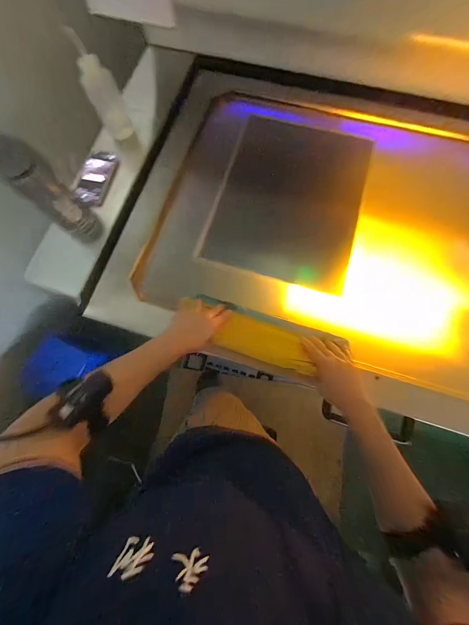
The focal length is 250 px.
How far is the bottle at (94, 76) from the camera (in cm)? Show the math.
Opposite edges: (68, 26), (125, 140)
Real span ≈ 32.8 cm
Span in the image = √((125 - 68)² + (140 - 26)²) = 127 px
Distance = focal length · real span / span in the image = 250 · 32.8 / 127 = 64.6 cm
